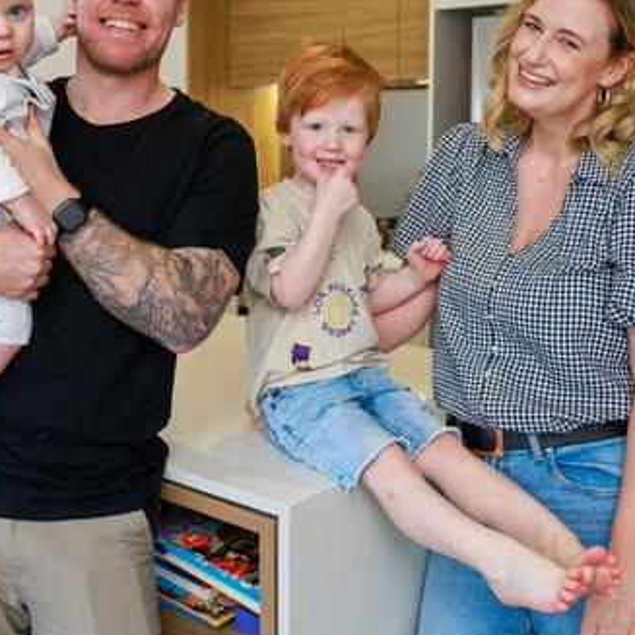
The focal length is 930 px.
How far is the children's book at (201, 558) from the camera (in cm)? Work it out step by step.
Opposite edges: (163, 505), (256, 613)
Actual size ≈ 22.7 cm
Size in pixels = √((256 − 163)² + (613 − 505)²) = 143 px
Depth = focal length × actual size ÷ size in pixels = 930 × 22.7 ÷ 143 = 147.6 cm
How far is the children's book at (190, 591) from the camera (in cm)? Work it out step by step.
Opposite edges: (154, 576), (234, 619)
Actual size ≈ 14.2 cm
Size in pixels = √((234 − 154)² + (619 − 576)²) = 91 px
Depth = focal length × actual size ÷ size in pixels = 930 × 14.2 ÷ 91 = 145.1 cm
